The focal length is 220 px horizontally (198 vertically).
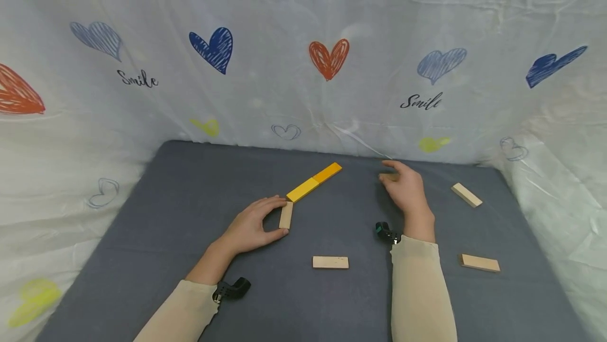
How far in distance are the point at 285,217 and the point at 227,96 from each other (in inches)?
13.06

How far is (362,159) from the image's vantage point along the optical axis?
668mm

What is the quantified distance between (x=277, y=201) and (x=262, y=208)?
47 mm

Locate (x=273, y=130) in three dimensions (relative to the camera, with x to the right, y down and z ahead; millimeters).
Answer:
(-89, -119, 601)

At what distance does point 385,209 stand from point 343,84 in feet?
1.135

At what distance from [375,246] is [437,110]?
0.359 m

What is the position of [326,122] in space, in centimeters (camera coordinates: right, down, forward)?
(4.8, -12.6, 53.5)

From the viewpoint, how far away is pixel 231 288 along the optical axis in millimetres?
419

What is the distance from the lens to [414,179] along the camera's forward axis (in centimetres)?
49.3

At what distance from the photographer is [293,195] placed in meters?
0.568

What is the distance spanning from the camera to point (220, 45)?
387 millimetres

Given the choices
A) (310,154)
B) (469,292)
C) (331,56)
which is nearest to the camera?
(331,56)

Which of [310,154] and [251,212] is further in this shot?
[310,154]

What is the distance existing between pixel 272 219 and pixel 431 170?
46.7 cm

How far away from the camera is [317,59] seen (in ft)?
1.311

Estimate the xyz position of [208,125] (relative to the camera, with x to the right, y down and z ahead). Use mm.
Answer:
(-252, -128, 581)

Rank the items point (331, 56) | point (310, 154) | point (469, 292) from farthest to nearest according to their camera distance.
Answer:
point (310, 154) > point (469, 292) > point (331, 56)

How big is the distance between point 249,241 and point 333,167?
307mm

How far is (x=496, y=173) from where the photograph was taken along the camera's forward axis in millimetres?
637

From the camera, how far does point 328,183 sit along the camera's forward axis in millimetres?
598

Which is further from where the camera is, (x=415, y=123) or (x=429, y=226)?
(x=415, y=123)

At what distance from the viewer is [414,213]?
450 millimetres

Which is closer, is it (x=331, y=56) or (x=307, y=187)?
(x=331, y=56)
